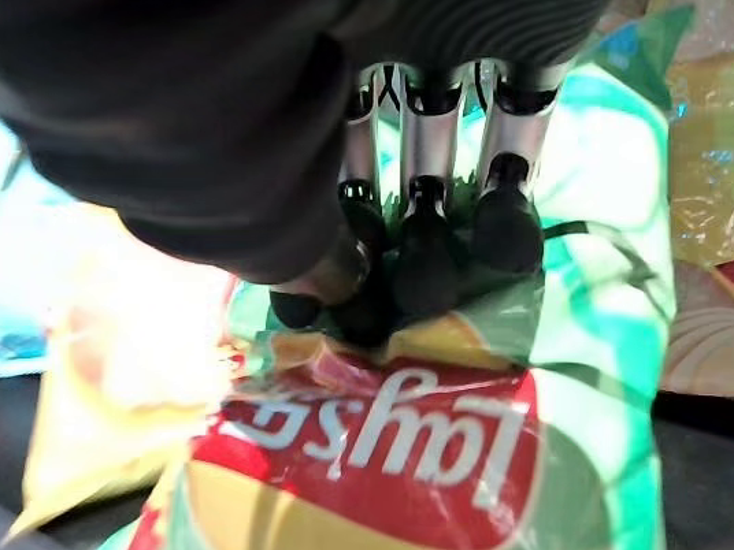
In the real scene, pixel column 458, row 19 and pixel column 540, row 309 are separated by 6.5 centimetres, point to point.
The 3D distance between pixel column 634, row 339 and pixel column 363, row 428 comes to 6.8 centimetres.
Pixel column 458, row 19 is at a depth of 7.0 centimetres.
